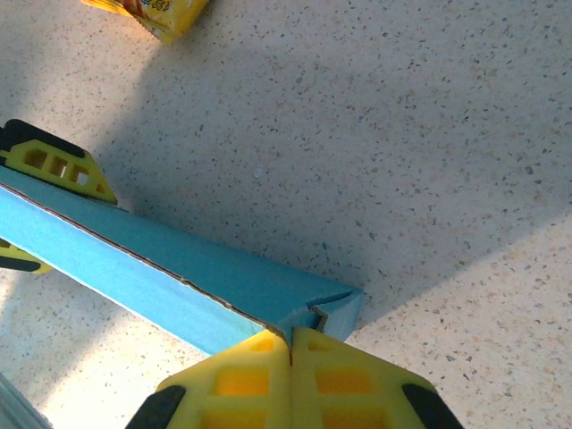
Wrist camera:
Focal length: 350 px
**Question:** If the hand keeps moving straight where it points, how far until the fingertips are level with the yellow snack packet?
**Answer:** roughly 227 mm

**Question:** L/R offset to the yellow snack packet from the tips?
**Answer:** left 91 mm

